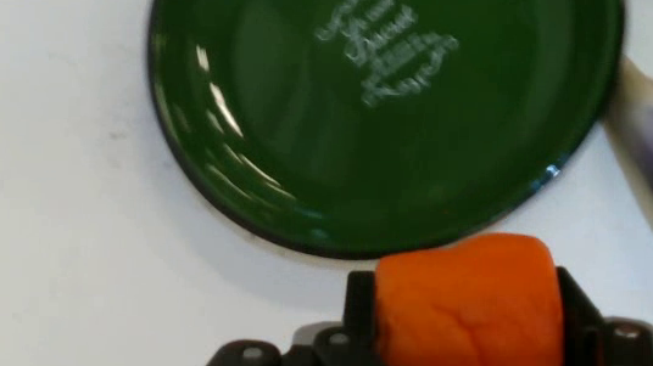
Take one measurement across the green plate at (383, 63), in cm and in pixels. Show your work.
Physical size ≈ 21.6 cm
Edges: (150, 72), (614, 72)
Size in pixels = 614 − 150 = 464 px
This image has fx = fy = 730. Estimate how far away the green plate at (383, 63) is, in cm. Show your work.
Distance from the camera = focal length × physical size / size in pixels = 730 × 21.6 / 464 = 34.0 cm
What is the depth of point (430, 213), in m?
0.342
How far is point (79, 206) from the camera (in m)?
0.394
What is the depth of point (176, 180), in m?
0.385
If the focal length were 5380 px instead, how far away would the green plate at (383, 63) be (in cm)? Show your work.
Distance from the camera = focal length × physical size / size in pixels = 5380 × 21.6 / 464 = 250.4 cm
